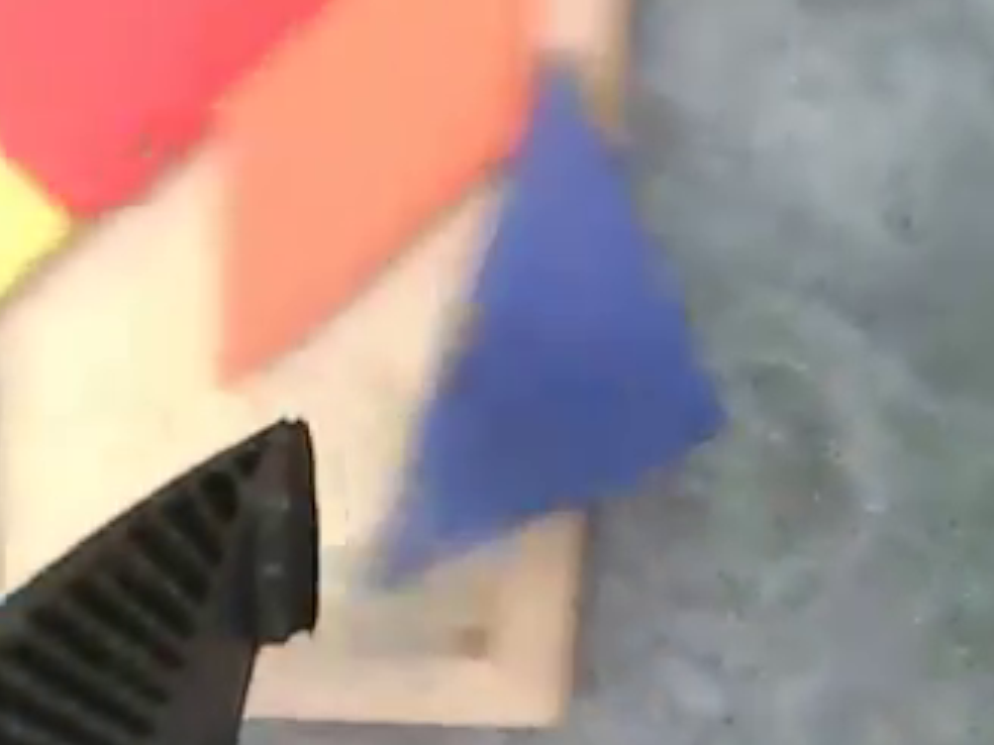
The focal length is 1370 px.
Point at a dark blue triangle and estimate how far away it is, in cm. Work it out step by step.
Position in the image: (550, 331)
Opposite edges: (467, 323), (722, 411)
Size in the image = √((722 - 467)² + (411 - 323)²) = 270 px
Physical size ≈ 3.5 cm
Depth = focal length · physical size / size in the image = 1370 · 3.5 / 270 = 17.8 cm
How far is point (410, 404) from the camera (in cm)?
18.0
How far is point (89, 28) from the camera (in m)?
0.16
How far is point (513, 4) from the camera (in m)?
0.16
